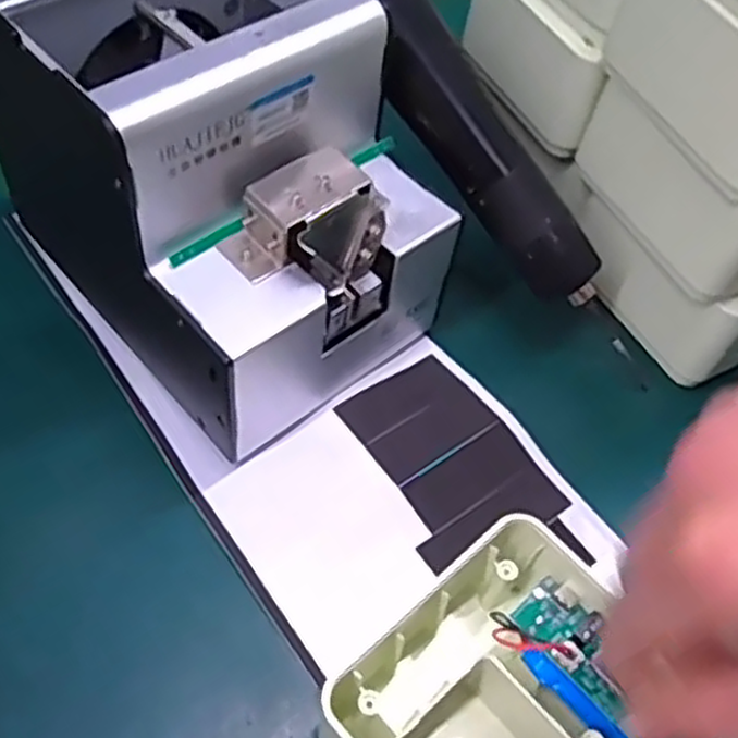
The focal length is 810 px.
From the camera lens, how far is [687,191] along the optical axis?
1.136ft

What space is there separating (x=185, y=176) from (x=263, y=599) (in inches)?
6.53

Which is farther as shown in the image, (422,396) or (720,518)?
(422,396)

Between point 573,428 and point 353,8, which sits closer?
point 353,8

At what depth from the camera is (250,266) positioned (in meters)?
0.319

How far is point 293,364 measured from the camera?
373 millimetres

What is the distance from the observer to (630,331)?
425 mm

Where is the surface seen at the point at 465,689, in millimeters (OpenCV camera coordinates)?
(36, 121, 311)

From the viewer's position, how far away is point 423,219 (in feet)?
1.136

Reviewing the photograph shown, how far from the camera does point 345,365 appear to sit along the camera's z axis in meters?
0.384

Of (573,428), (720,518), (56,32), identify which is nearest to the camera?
(720,518)

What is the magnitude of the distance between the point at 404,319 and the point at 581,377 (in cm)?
9.3

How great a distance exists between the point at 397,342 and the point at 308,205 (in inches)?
4.46

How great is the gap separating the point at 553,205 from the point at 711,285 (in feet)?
0.249

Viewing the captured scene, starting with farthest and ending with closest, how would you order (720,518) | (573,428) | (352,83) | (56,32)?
(573,428), (352,83), (56,32), (720,518)

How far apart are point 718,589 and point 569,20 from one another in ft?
0.943

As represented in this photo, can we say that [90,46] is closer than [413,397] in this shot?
Yes

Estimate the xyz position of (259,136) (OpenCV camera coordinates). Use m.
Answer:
(-0.042, -0.088, 0.306)

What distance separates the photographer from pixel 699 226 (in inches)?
13.66

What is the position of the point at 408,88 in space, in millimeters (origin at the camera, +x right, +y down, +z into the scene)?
(17, -123, 357)

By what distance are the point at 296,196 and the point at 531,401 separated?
17.1cm

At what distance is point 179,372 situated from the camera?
1.202ft

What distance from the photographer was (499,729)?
0.304 m
